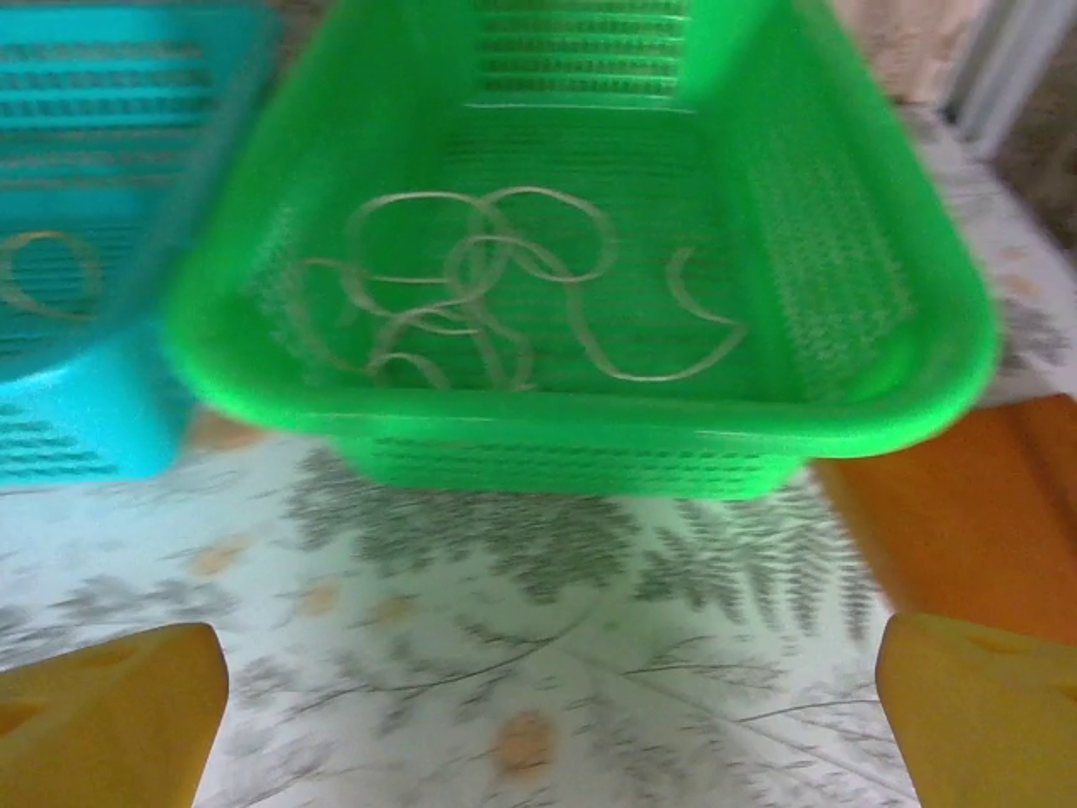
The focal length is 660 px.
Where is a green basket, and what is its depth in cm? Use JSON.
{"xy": [727, 127], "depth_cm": 42.5}
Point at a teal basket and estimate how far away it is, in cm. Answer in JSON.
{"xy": [128, 101], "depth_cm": 35.6}
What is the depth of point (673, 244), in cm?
36.8
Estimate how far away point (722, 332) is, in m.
0.322
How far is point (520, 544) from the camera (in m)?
0.260
